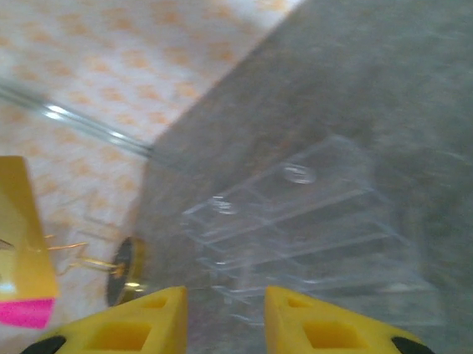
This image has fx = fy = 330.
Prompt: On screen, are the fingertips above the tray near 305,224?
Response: no

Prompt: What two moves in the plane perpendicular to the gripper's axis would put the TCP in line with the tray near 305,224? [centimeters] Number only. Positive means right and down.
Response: [6.6, 8.1]

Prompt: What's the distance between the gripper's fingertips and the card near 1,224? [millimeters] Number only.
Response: 131

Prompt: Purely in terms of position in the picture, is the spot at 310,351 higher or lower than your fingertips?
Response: lower

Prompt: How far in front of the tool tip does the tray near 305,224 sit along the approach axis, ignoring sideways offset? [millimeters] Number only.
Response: 159

